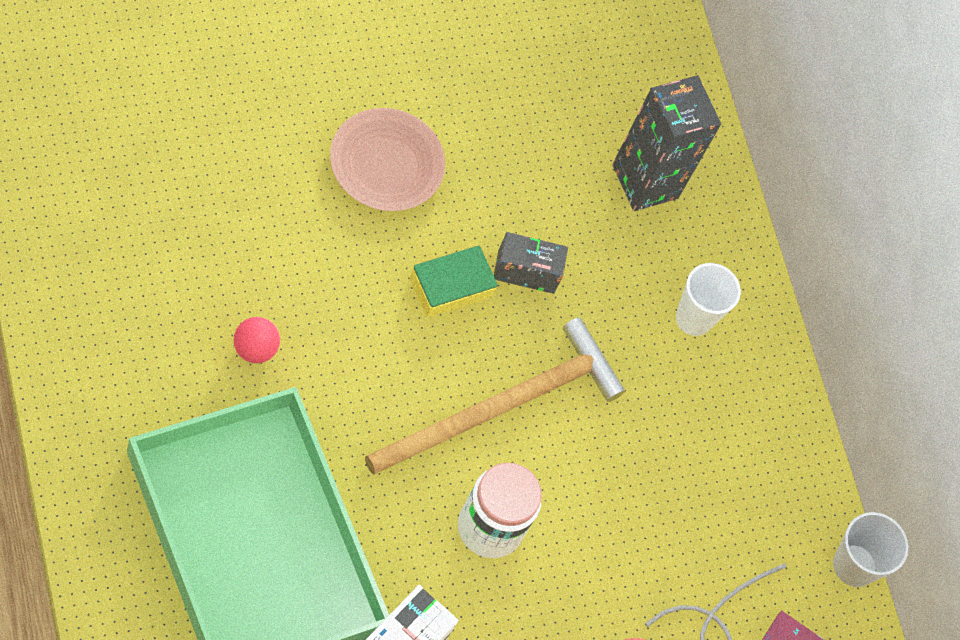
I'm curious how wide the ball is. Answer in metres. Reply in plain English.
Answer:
About 0.05 metres, judging by the image.
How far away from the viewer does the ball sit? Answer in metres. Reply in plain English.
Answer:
Approximately 2.99 metres.
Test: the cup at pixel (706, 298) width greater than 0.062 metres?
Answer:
Yep.
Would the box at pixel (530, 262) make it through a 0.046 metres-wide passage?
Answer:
Nope.
